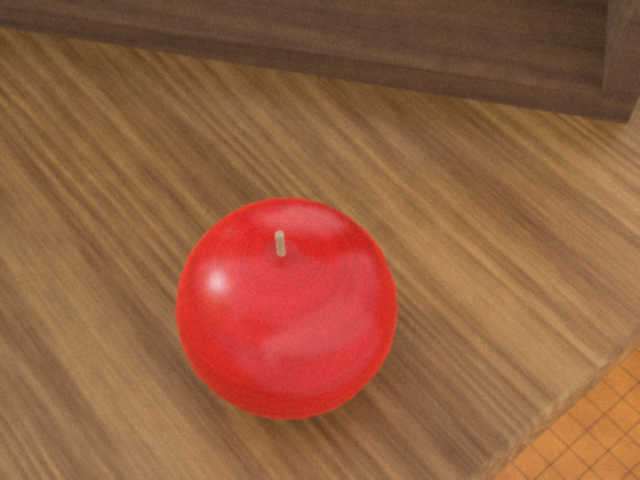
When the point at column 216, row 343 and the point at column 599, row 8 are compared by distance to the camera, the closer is the point at column 216, row 343.
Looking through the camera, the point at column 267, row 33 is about 38.0 cm away.
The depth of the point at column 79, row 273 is 32.9 cm.
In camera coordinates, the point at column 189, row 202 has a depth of 34.7 cm.
